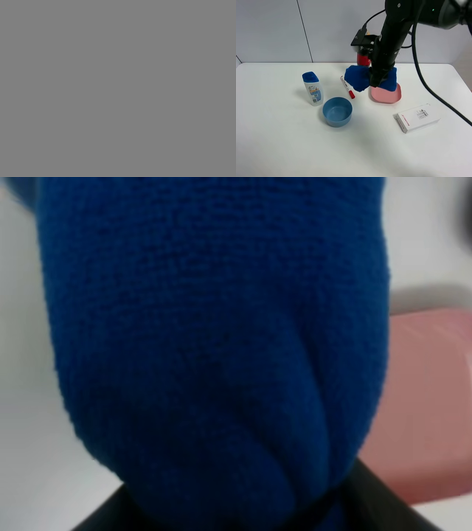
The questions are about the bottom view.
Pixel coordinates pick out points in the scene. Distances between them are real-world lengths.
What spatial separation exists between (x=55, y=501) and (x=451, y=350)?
279 mm

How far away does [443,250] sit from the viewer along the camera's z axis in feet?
0.93

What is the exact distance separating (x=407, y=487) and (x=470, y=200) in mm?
194

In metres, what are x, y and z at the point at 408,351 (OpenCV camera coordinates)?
(0.113, -0.003, 0.291)

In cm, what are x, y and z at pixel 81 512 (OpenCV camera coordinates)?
(-10.3, 10.4, 30.2)

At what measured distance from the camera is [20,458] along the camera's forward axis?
0.960 feet

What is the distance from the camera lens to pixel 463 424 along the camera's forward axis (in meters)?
0.31

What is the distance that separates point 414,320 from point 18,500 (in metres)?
0.28

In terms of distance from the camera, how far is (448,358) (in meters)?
0.29

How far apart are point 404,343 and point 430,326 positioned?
0.060ft

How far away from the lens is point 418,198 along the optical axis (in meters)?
0.28

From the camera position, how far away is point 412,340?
0.949 feet

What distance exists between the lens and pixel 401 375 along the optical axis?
11.62 inches

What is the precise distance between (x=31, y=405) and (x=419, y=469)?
26.5cm

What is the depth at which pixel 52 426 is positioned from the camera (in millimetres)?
289

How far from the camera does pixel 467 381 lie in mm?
298

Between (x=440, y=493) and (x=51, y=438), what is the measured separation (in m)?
0.27

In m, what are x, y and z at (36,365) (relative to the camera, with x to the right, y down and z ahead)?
(-0.124, 0.005, 0.280)
